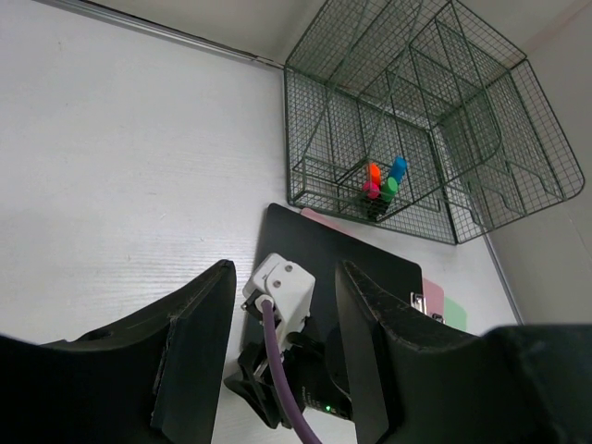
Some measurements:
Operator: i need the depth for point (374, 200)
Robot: Roughly 584 millimeters
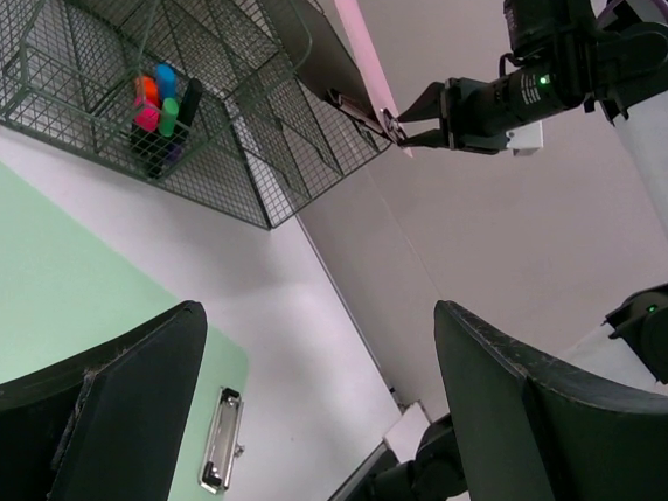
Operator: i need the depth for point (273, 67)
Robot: Roughly 798 millimeters
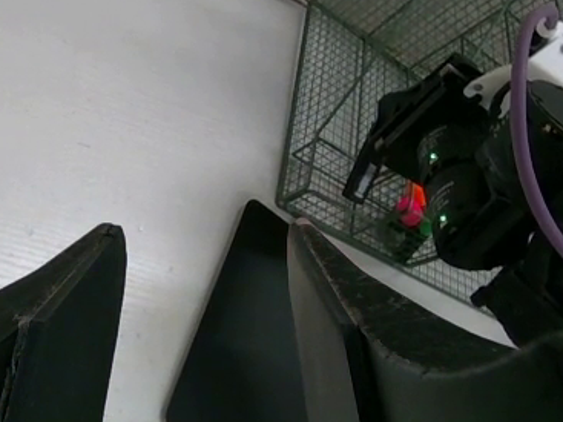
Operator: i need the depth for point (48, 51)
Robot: Roughly 484 millimeters
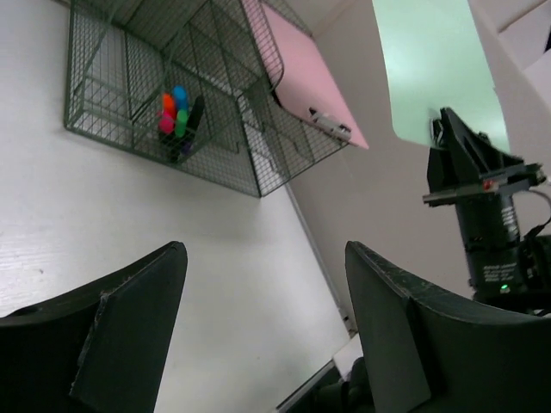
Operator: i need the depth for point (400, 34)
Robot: Roughly 357 millimeters
